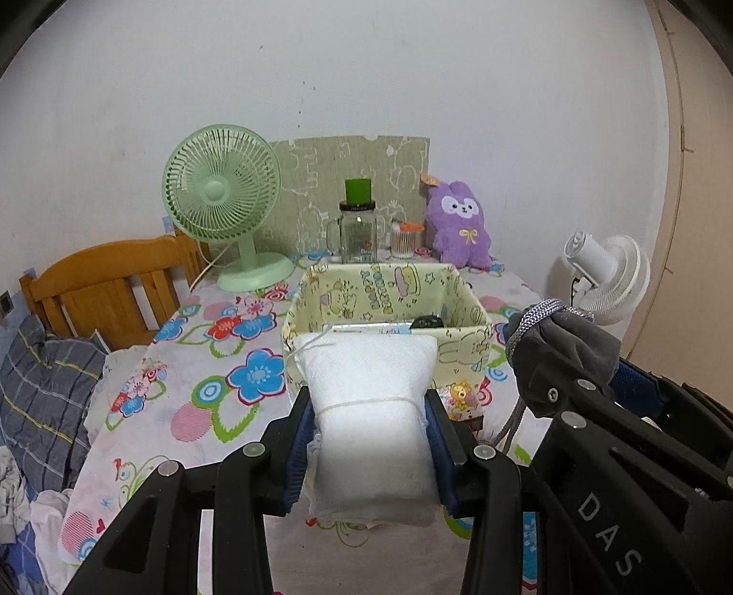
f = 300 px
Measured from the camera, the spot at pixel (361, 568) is 15 centimetres away.
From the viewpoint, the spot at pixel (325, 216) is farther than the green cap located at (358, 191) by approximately 15 centimetres.
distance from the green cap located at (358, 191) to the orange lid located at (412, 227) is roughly 14 centimetres
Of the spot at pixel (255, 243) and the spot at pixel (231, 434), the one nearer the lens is the spot at pixel (231, 434).
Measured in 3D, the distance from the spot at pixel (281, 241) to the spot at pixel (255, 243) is 7 centimetres.
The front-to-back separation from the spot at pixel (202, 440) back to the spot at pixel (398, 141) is 37 centimetres.
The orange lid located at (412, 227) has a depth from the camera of 61 centimetres.
